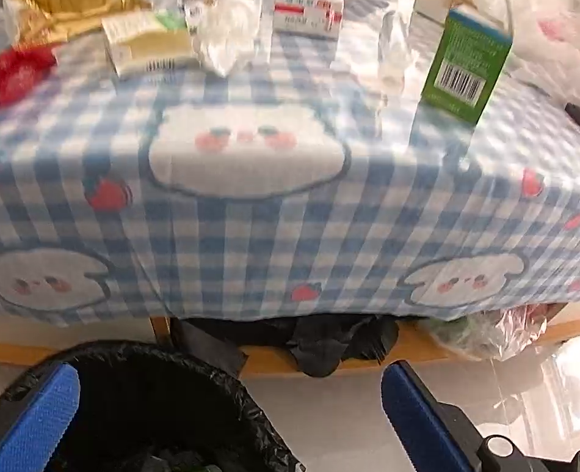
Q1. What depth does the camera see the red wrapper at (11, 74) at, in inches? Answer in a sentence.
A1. Seen from the camera, the red wrapper at (11, 74) lies at a depth of 7.7 inches.

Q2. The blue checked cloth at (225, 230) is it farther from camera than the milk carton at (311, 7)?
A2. Nope.

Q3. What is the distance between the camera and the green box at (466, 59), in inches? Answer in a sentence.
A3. The estimated depth of the green box at (466, 59) from the camera is 8.6 inches.

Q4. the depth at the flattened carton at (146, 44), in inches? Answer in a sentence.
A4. The distance from the camera to the flattened carton at (146, 44) is 9.3 inches.

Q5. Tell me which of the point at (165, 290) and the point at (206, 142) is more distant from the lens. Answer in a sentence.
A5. Of the point at (165, 290) and the point at (206, 142), the one with the larger depth is the point at (165, 290).

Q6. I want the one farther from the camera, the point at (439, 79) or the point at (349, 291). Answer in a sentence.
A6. Given the point at (439, 79) and the point at (349, 291), the farther one from the lens is the point at (349, 291).

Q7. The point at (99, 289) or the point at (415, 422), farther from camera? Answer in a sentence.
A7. Given the point at (99, 289) and the point at (415, 422), the farther one from the lens is the point at (99, 289).

